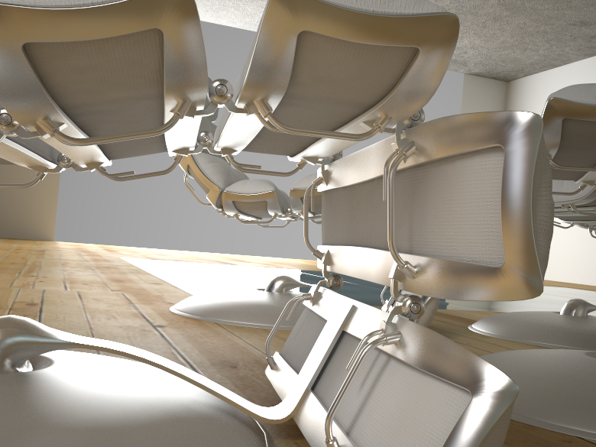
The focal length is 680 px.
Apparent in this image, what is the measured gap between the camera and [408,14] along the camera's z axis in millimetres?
424

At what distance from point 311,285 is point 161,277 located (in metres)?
1.26

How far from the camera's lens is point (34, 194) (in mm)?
6668

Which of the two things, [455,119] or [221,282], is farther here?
[221,282]

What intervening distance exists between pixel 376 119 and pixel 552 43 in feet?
23.2

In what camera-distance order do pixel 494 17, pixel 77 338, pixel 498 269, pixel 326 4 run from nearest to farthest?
pixel 326 4
pixel 498 269
pixel 77 338
pixel 494 17

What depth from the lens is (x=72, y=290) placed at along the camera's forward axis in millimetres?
2029

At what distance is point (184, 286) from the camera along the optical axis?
98.4 inches

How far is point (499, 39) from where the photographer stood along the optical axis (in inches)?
273

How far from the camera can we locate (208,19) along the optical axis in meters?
7.16

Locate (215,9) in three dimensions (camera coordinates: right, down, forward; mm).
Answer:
(-823, -2146, 6826)

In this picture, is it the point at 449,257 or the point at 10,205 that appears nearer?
the point at 449,257

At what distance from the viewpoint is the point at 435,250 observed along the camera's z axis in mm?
511

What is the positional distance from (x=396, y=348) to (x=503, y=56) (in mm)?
7602

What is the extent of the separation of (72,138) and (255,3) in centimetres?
640

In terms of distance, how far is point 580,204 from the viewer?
1.63m

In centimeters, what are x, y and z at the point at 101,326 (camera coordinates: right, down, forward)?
(-39, 21, 136)

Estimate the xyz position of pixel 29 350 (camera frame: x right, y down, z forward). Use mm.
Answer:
(-245, 116, 624)

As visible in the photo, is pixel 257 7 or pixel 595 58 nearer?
pixel 257 7

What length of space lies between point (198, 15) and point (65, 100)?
123 millimetres

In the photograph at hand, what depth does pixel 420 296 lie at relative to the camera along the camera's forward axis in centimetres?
152

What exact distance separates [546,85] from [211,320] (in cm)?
728

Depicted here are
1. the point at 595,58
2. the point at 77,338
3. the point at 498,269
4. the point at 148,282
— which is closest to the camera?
the point at 498,269
